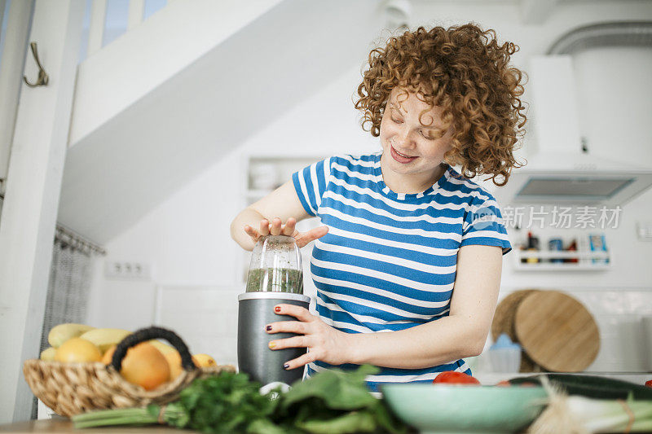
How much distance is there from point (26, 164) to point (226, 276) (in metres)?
1.65

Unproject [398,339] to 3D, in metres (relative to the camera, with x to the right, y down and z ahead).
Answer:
(0.12, 0.21, 0.84)

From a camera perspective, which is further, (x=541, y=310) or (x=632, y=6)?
(x=632, y=6)

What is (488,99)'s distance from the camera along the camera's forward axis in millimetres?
1041

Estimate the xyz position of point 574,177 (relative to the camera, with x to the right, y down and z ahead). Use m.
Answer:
(1.33, -0.21, 2.70)

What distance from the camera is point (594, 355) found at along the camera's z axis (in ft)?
8.67

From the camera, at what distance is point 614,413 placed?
1.61 ft

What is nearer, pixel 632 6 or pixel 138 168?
pixel 138 168

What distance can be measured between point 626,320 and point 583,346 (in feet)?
1.73

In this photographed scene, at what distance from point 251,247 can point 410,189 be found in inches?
14.8

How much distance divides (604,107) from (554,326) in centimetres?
157

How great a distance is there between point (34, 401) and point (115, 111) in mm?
1002

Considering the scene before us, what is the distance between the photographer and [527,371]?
2.68 meters

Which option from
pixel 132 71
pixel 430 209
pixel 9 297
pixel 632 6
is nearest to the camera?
pixel 430 209

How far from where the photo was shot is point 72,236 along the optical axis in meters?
2.23

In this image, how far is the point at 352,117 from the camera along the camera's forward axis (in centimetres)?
328

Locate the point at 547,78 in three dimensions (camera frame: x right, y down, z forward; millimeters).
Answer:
(1377, -862, 3119)

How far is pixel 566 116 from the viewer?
303 cm

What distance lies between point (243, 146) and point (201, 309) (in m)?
1.06

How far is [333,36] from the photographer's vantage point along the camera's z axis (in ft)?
9.66

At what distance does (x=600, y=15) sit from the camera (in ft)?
11.4

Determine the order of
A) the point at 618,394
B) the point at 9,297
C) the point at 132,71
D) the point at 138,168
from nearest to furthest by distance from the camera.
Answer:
the point at 618,394, the point at 9,297, the point at 132,71, the point at 138,168

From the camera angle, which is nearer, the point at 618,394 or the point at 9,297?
the point at 618,394
